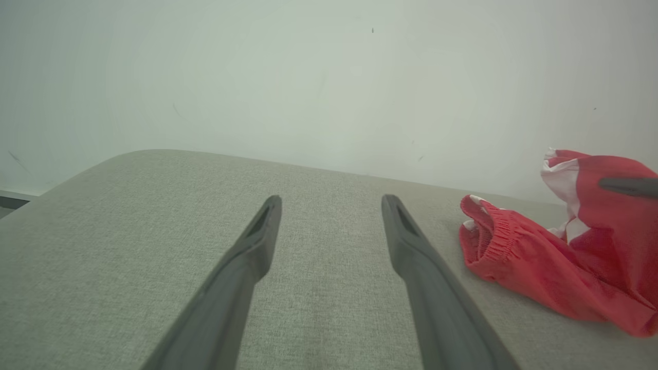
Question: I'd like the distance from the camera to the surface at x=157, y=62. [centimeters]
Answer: Roughly 51.3 cm.

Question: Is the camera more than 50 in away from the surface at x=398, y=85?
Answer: No.

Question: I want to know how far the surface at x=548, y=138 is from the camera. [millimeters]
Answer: Roughly 602 mm.

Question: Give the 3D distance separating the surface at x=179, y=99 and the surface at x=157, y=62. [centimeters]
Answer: Roughly 8.2 cm.

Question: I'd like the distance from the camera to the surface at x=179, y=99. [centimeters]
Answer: Roughly 54.8 cm.

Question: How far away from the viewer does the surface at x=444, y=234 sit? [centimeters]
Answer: Roughly 31.6 cm.

